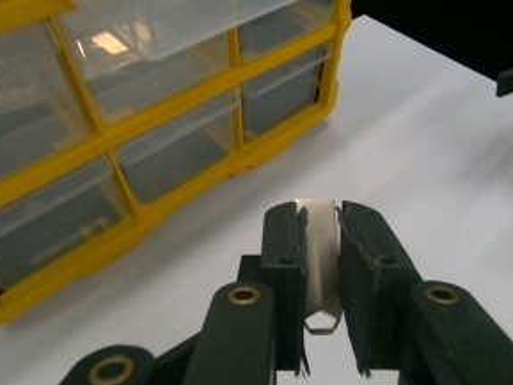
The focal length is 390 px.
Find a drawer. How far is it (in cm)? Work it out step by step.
Location: (185, 146)
Endpoints: (126, 179), (231, 123)
Span in the image = √((231 − 126)² + (179 − 123)²) = 119 px
Physical span ≈ 10.9 cm
Distance = focal length × physical span ÷ span in the image = 390 × 10.9 ÷ 119 = 35.7 cm
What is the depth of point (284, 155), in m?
0.43
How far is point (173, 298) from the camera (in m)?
0.32
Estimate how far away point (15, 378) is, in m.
0.28
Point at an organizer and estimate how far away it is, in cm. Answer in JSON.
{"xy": [91, 105], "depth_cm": 24.4}
